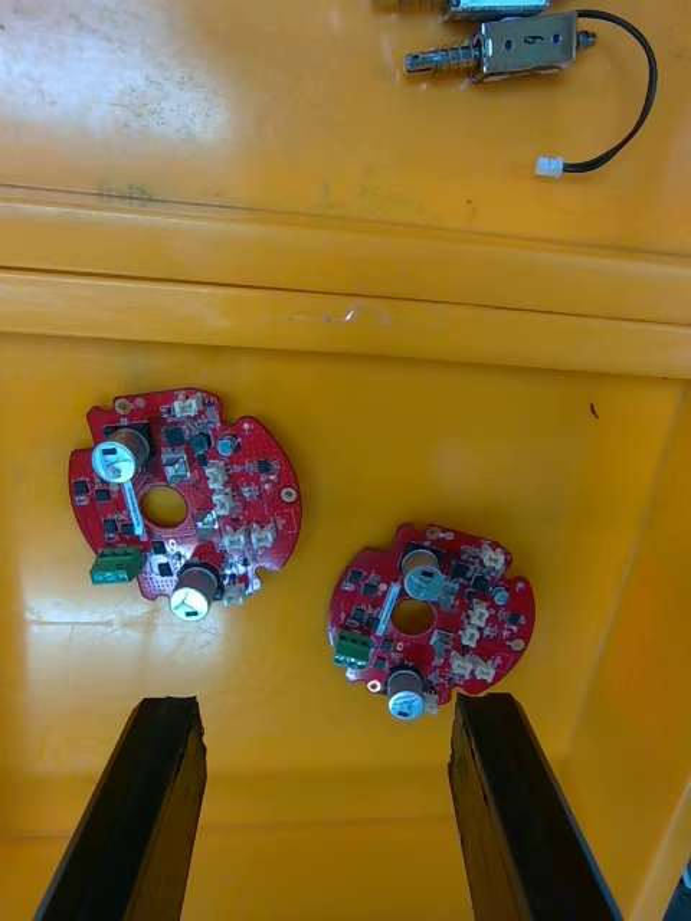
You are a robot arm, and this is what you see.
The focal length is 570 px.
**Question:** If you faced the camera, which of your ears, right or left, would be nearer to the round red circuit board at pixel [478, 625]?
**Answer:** Left

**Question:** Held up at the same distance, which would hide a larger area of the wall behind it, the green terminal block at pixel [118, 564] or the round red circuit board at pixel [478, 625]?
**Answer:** The round red circuit board

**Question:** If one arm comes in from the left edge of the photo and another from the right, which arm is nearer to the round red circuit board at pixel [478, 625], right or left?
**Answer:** Right

